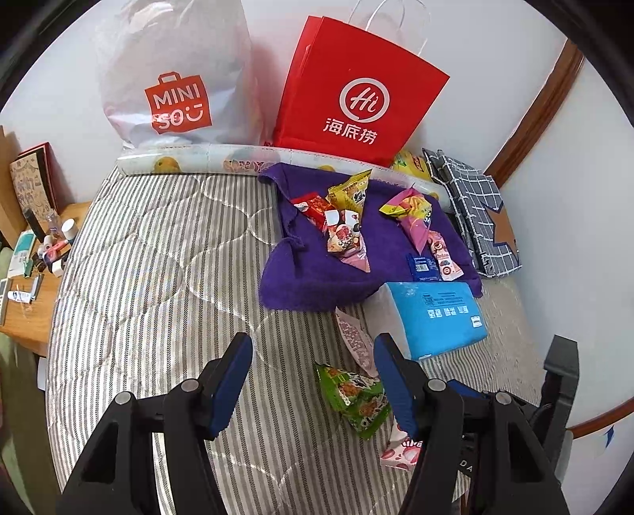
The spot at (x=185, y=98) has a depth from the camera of 23 cm.
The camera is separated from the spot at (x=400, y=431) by 21 cm.
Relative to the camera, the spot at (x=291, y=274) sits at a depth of 23 cm.
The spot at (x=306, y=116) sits 33 cm from the camera.
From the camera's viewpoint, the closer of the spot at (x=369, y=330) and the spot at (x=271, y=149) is the spot at (x=369, y=330).
